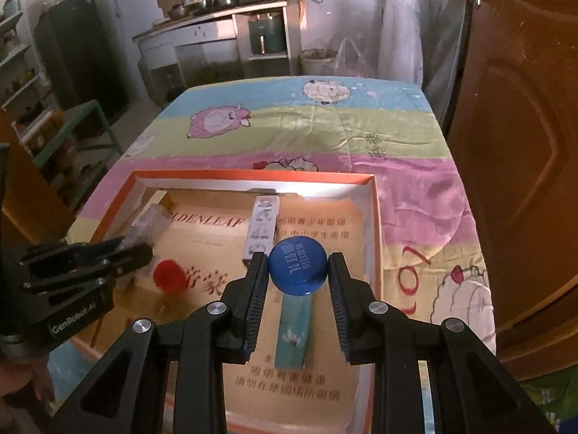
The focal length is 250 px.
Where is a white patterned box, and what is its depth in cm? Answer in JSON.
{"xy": [262, 227], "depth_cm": 22.7}
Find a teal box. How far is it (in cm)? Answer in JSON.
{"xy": [294, 336], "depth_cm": 16.1}
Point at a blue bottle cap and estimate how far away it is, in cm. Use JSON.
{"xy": [297, 266], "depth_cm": 11.5}
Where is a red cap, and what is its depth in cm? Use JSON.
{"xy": [169, 276], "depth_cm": 19.6}
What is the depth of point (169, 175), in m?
0.277
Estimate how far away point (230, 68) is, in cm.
167.9
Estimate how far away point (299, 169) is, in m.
0.296
